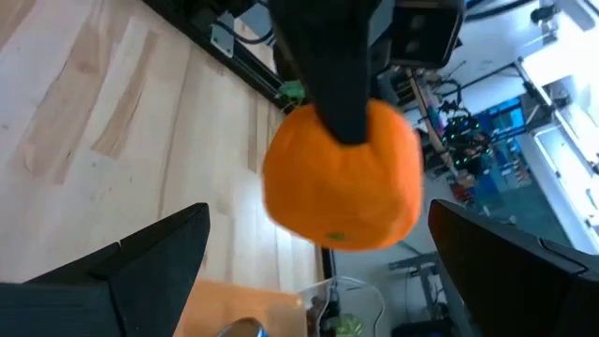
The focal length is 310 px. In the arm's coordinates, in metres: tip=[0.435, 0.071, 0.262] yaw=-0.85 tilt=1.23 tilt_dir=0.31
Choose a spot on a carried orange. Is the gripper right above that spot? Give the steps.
Carried orange: pixel (342, 178)
Going straight down, the gripper lands at: (62, 326)
Error right in the image ≈ -0.002 m
Error up in the image ≈ 0.011 m
Image right, in the arm's axes = (cos(yaw), sin(yaw)) = (cos(-0.85), sin(-0.85)) = (0.660, -0.751)
Image up, in the arm's axes = (-sin(yaw), cos(yaw)) = (0.751, 0.660)
Move = error right * image right + error up * image up = -0.002 * (0.660, -0.751) + 0.011 * (0.751, 0.660) = (0.007, 0.009) m
Target = tip + move = (0.435, 0.071) + (0.007, 0.009) = (0.442, 0.080) m
Length of the move = sqrt(0.007^2 + 0.009^2) = 0.011 m
Lined up (within 0.02 m)? 0.011 < 0.02, so yes
